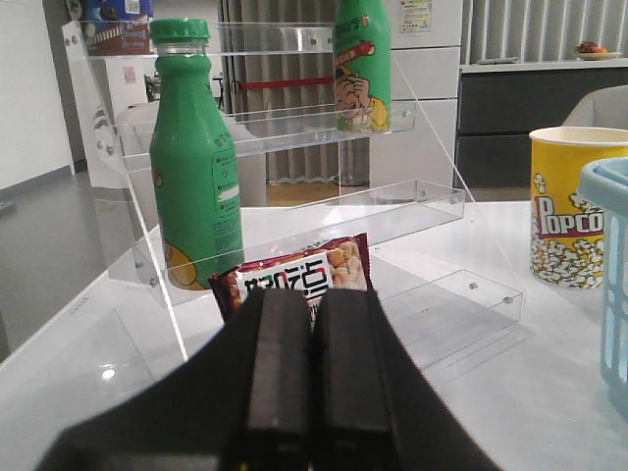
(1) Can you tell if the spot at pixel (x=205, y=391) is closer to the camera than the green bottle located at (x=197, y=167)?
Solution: yes
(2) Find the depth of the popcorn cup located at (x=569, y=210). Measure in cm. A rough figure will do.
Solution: approx. 54 cm
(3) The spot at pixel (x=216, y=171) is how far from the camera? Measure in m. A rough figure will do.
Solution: approx. 0.36 m
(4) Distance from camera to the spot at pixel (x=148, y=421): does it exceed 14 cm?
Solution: no
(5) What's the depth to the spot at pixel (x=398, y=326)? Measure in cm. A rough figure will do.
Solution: approx. 51 cm
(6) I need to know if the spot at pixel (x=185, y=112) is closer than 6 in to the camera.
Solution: no
